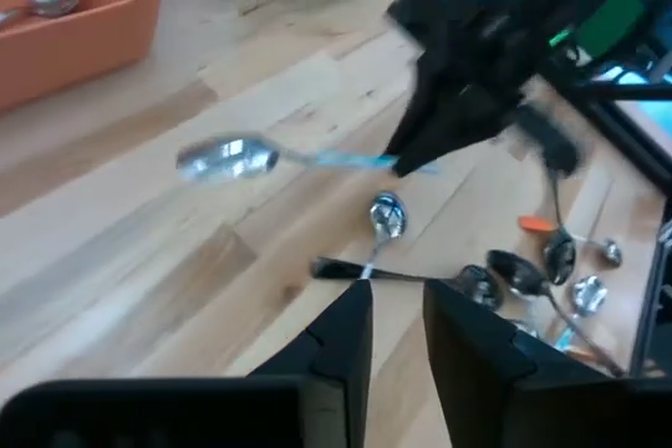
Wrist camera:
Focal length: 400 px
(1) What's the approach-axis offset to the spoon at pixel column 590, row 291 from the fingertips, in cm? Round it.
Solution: 31
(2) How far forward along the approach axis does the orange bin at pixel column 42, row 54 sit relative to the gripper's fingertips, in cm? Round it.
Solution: 19
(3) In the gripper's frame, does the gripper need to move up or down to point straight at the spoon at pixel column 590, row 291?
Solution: down
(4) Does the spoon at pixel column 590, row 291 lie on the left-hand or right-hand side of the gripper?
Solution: right
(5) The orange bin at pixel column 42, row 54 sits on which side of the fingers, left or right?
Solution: left
